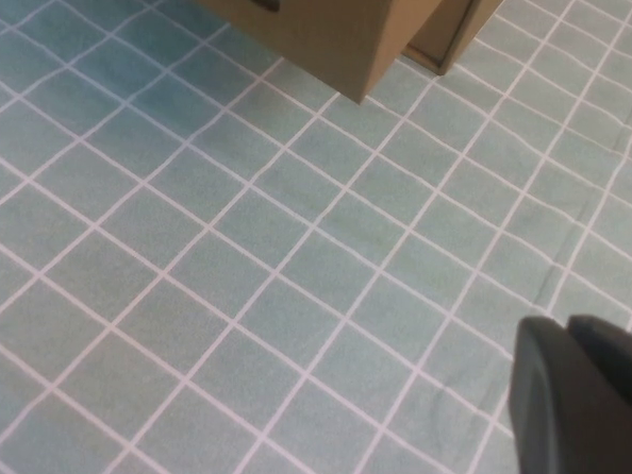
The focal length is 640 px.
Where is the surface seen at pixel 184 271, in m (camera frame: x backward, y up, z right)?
(-0.355, -0.019, -0.073)

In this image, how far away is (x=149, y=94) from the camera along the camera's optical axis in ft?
1.36

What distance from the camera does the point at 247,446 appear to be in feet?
1.03

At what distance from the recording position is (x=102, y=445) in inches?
11.85

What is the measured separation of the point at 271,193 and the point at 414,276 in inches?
3.94

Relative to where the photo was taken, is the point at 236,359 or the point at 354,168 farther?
the point at 354,168

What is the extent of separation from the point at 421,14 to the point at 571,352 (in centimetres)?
23.2

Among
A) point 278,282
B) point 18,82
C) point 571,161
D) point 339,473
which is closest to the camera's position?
point 339,473

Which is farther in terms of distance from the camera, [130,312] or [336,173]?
[336,173]

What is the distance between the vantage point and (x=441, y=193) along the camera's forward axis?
0.42 meters

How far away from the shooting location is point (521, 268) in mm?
402

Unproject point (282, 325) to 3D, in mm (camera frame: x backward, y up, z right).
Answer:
(-350, -49, -18)

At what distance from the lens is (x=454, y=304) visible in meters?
0.38

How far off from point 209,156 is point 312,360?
145 mm

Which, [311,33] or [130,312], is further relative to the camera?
[130,312]

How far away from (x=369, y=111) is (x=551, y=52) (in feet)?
0.59

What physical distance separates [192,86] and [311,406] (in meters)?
0.23

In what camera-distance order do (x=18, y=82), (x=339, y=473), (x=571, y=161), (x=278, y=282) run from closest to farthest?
(x=339, y=473)
(x=278, y=282)
(x=18, y=82)
(x=571, y=161)

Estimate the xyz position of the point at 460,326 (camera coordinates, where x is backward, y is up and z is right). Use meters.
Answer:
(-0.371, -0.052, 0.083)

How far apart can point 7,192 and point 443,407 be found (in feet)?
0.87

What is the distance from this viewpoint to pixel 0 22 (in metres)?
0.42

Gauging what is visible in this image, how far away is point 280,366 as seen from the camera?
1.109ft

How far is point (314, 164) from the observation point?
41.3 centimetres
